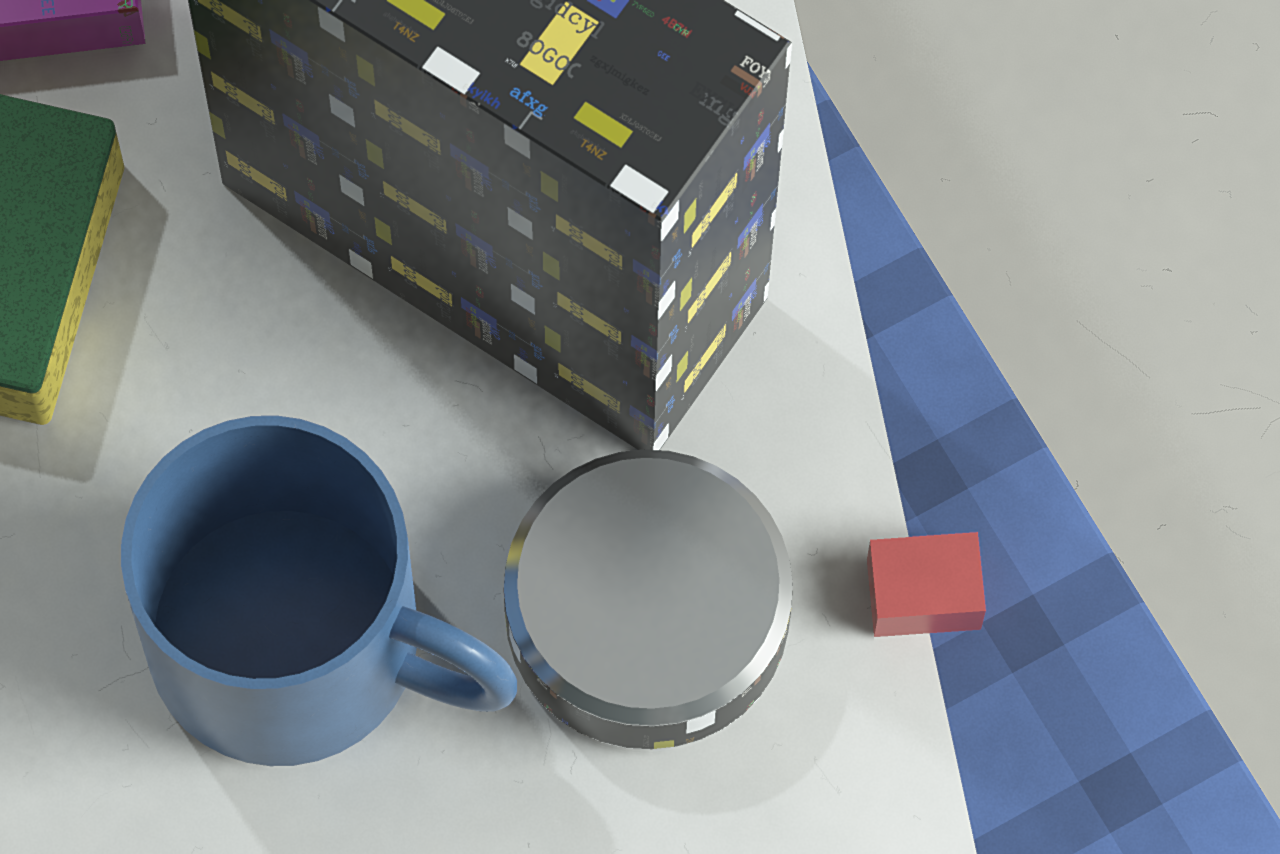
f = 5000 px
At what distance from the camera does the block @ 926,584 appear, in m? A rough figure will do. 1.5 m
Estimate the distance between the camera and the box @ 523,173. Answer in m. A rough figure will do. 1.4 m
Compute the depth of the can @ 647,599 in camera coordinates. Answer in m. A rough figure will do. 1.5 m
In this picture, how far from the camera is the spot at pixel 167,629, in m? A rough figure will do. 1.5 m
